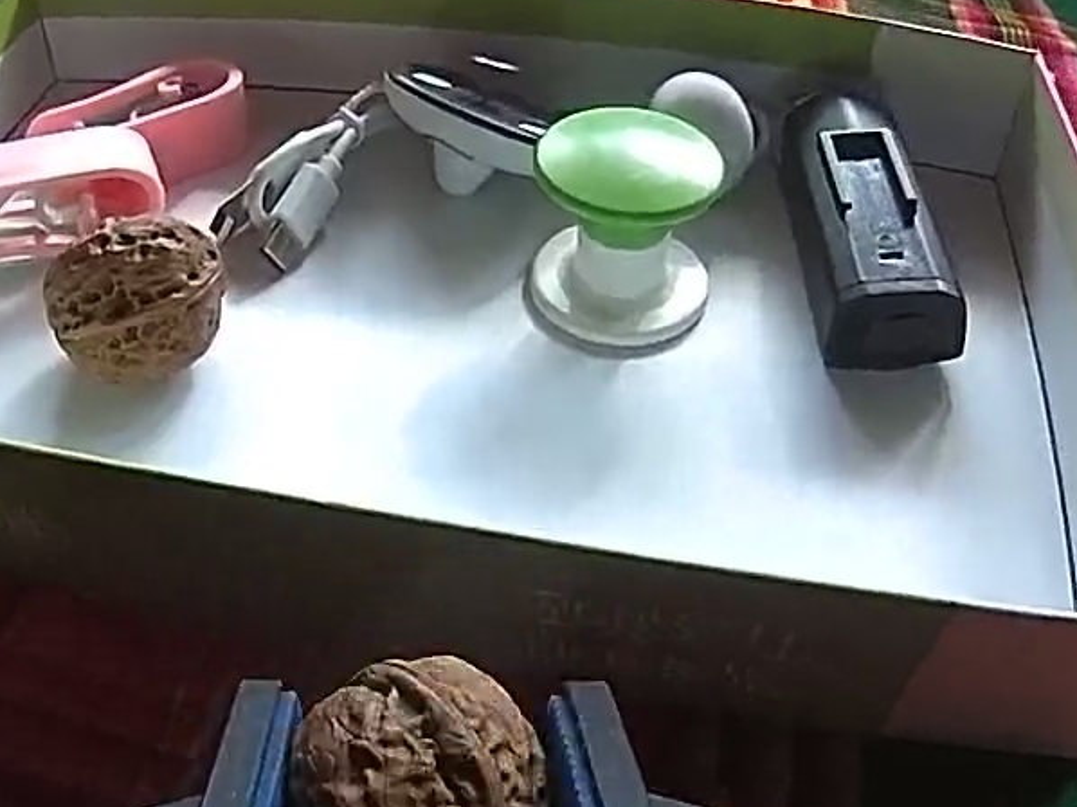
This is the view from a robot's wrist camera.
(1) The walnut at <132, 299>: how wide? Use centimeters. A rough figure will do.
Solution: 3 centimeters
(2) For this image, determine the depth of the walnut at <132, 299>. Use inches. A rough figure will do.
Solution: 7 inches
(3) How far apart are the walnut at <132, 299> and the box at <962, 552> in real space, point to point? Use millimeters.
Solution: 143 millimeters
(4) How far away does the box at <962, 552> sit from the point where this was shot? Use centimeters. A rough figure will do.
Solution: 16 centimeters
